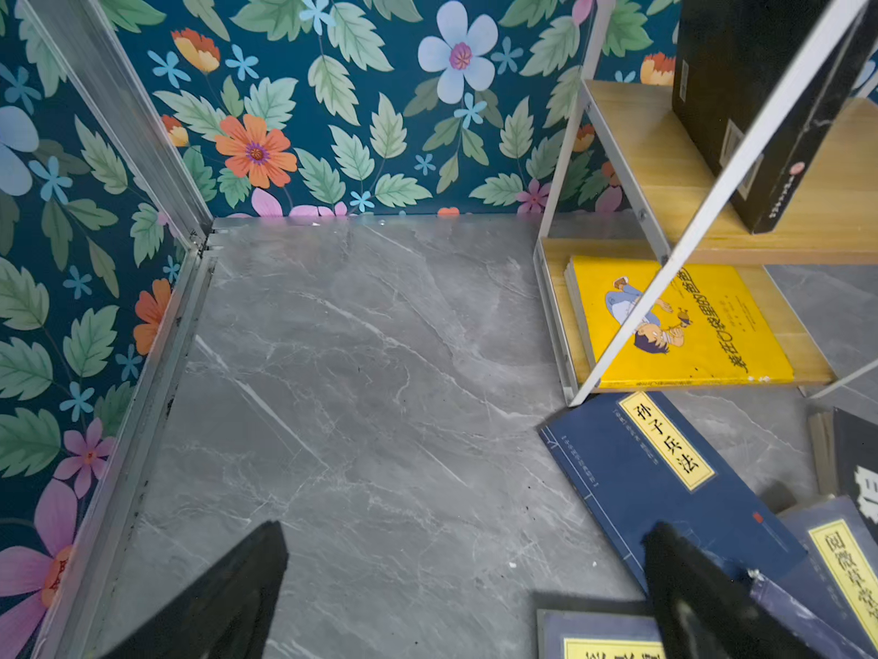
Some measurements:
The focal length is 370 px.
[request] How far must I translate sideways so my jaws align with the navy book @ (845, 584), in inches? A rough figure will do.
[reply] right 12 in
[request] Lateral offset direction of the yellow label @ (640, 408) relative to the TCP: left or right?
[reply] right
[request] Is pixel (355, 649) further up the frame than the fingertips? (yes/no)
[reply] no
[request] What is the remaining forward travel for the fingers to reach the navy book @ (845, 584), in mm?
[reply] roughly 124 mm
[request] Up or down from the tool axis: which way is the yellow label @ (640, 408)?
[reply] down
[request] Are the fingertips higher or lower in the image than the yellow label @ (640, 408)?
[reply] lower
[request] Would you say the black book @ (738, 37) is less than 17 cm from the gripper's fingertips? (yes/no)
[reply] no
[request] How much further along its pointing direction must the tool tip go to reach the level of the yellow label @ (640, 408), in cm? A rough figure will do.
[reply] roughly 24 cm
